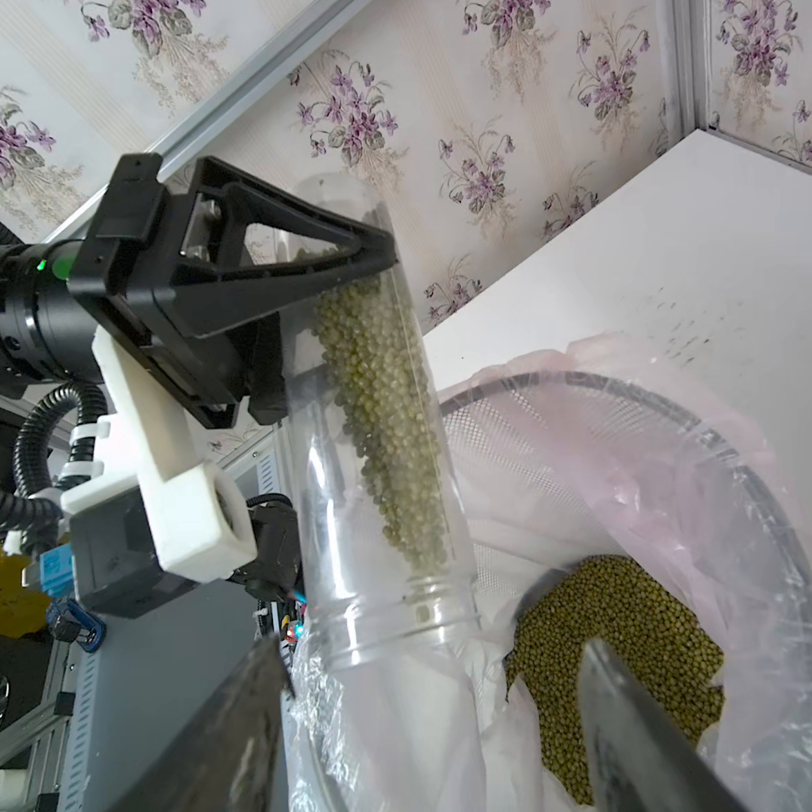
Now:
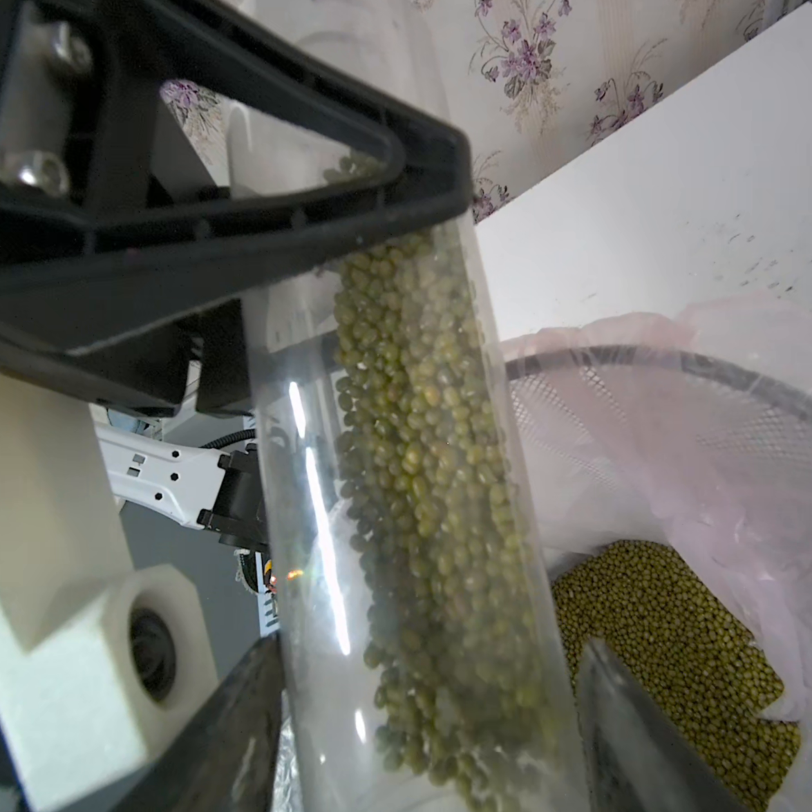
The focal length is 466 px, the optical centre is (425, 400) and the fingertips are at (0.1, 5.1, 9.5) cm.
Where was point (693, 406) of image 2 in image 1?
[580, 407]
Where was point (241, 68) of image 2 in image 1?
[286, 214]
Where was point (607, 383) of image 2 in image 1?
[529, 400]
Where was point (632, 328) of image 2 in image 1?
[537, 360]
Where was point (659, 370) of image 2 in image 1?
[553, 385]
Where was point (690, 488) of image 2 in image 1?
[600, 474]
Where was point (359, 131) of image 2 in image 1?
[339, 235]
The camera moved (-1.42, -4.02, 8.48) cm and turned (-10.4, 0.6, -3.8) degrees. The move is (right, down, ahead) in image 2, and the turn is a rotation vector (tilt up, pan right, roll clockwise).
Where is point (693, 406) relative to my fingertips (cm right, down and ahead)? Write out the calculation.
Match in image 1: (580, 407)
Lens distortion: small
With the camera's turn undone = (580, 407) rotated by (10.4, -0.6, 3.8) degrees = (578, 332)
Parallax in x = 578 - 693 = -115 px
Pixels from centre = 578 - 425 = 153 px
Depth = (focal length * move right - pixels from centre * move ahead) / parallax = (466 * (-1.42) - 153 * 8.48) / (-115) = (-661.72 - 1297.44) / (-115) = -1959.16 / (-115) = 17.0 cm
Right of the camera = (x - centre x) * depth / focal length = (693 - 425) * 17.0 / 466 = 9.8 cm
Down from the camera = (y - centre y) * depth / focal length = (406 - 400) * 17.0 / 466 = 0.2 cm
From the fingertips = (right, down, depth) - fingertips = (9.8, 0.2, 17.0) - (0.1, 5.1, 9.5) = (9.7, -4.9, 7.5) cm
Between the fingers? no
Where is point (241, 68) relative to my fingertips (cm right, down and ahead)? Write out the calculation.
Match in image 1: (286, 214)
Lens distortion: small, but non-square pixels can throw off triangulation
Estimated depth ≈ 8.3 cm
Right of the camera ≈ -3.3 cm
Down from the camera ≈ -5.6 cm
From the fingertips = (right, down, depth) - fingertips = (-3.3, -5.6, 8.3) - (0.1, 5.1, 9.5) = (-3.4, -10.7, -1.2) cm
Between the fingers? no
